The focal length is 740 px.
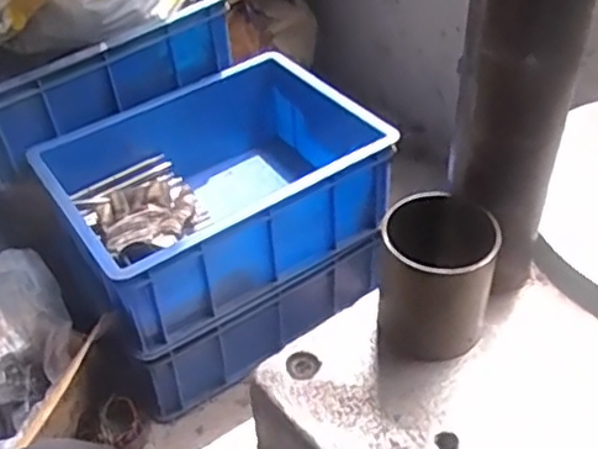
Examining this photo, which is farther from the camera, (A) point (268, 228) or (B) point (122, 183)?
(B) point (122, 183)

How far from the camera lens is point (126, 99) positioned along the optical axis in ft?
3.338

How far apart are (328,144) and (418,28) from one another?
34.2 cm

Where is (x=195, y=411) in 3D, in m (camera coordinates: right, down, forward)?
(-0.137, 0.246, 0.969)

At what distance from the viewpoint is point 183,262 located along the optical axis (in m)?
0.817

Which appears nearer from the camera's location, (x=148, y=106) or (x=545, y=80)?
(x=545, y=80)

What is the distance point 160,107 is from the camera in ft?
3.367

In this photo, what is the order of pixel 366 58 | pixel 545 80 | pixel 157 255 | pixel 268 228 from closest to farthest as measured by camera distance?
1. pixel 545 80
2. pixel 157 255
3. pixel 268 228
4. pixel 366 58

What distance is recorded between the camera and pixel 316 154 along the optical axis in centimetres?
109.7

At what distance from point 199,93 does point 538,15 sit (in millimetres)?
710

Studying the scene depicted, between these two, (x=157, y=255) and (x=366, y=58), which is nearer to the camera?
(x=157, y=255)

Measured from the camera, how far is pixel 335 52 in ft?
4.733

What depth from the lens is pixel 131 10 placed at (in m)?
0.983

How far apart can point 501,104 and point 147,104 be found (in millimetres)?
675

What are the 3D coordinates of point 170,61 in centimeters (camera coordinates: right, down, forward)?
(-17.6, -22.5, 100.9)

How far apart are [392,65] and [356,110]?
33.5cm

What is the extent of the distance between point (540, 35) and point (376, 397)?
9.24 inches

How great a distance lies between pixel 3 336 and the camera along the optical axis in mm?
923

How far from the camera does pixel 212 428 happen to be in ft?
3.092

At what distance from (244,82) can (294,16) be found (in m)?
0.331

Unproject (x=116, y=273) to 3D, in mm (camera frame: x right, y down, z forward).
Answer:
(-194, 52, 777)

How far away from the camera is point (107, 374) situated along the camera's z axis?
922 mm

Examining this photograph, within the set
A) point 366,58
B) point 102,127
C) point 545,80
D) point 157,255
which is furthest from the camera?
point 366,58
